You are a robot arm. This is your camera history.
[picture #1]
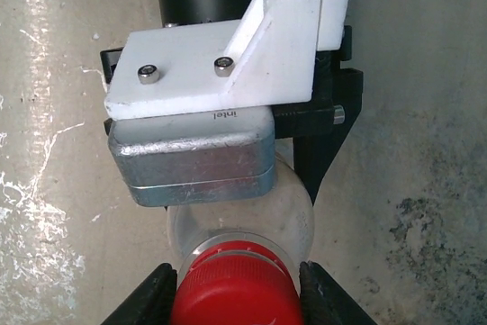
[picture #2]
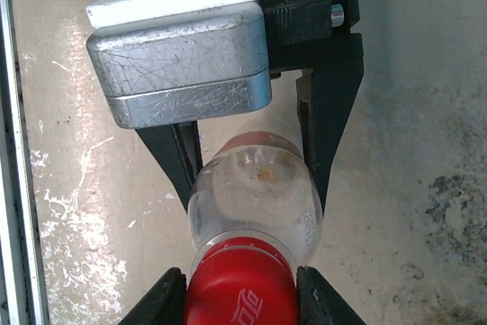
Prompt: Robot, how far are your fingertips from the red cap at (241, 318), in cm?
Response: 1.1 centimetres.

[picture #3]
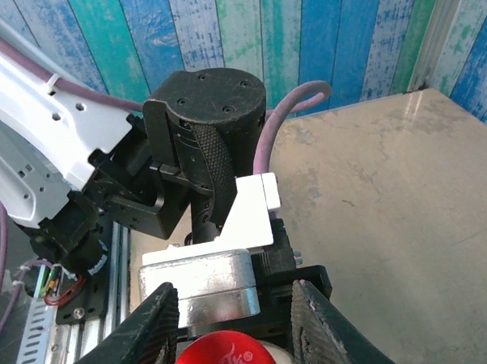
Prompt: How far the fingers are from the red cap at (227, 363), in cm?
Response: 2.1 centimetres.

